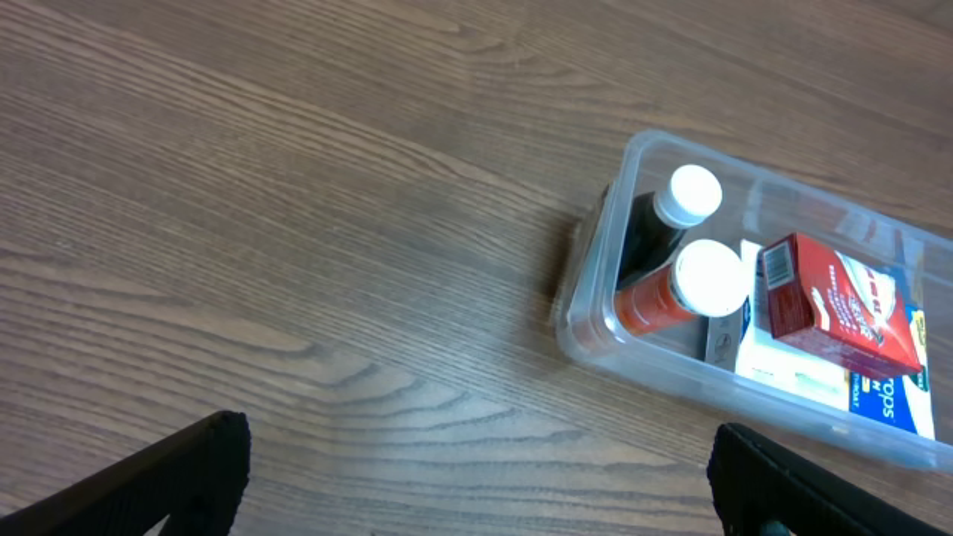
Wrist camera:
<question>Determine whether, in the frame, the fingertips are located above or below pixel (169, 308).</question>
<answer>In the frame, the fingertips are below pixel (169, 308).</answer>
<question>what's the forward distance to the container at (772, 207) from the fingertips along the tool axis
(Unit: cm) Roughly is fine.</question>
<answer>Roughly 22 cm.</answer>
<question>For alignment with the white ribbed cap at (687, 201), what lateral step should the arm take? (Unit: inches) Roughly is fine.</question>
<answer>Estimate: 4 in right.</answer>
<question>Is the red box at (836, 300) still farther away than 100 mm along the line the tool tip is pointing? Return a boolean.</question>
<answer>true</answer>
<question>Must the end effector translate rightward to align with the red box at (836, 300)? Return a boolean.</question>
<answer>true</answer>
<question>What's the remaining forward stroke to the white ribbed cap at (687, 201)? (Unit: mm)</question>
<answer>Still 168 mm.</answer>
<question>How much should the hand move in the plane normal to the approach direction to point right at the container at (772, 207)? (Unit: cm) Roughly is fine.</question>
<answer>It's 19 cm right and 3 cm down in the gripper's frame.</answer>
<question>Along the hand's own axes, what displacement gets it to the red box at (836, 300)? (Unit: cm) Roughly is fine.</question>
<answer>The TCP reaches the red box at (836, 300) after a tool-frame translation of 23 cm right, 8 cm down and 19 cm forward.</answer>
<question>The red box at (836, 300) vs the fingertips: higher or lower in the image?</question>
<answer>In the image, the red box at (836, 300) appears higher than the fingertips.</answer>
